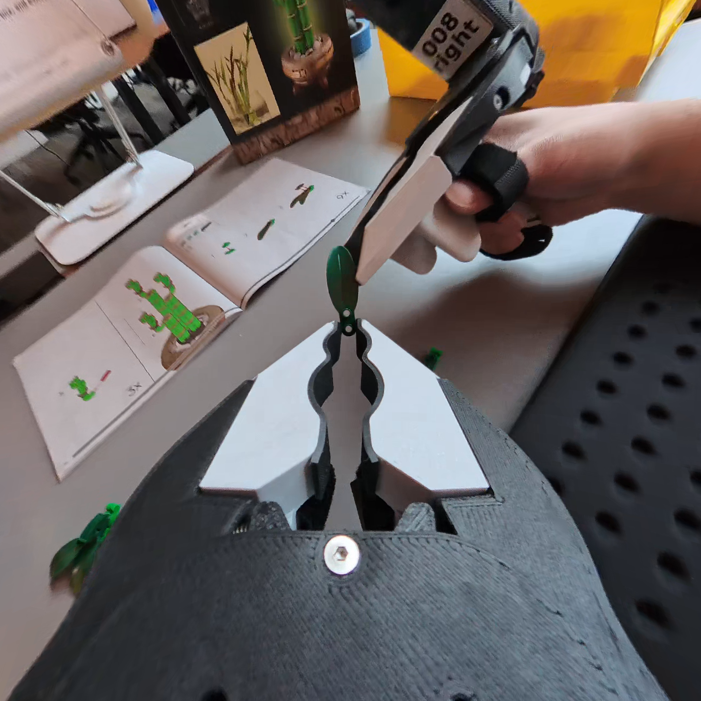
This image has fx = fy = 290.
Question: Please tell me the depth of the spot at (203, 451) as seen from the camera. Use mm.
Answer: about 73 mm

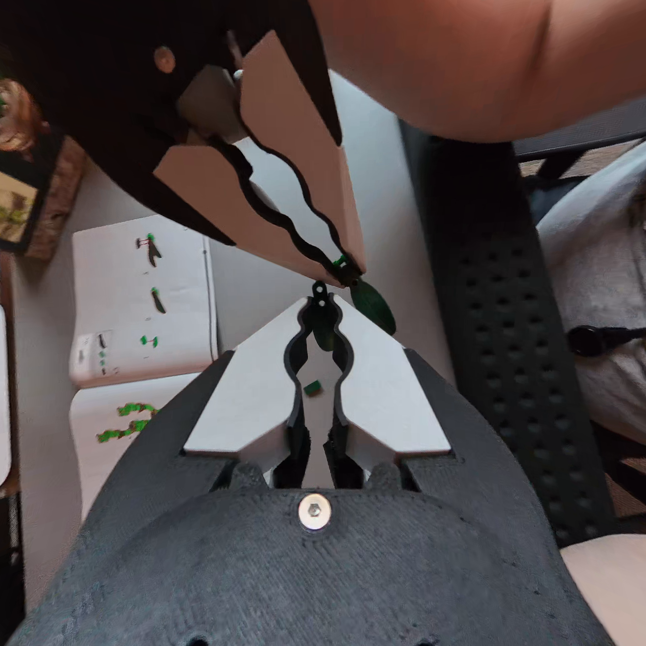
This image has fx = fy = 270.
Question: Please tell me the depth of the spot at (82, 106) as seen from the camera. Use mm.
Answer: about 90 mm

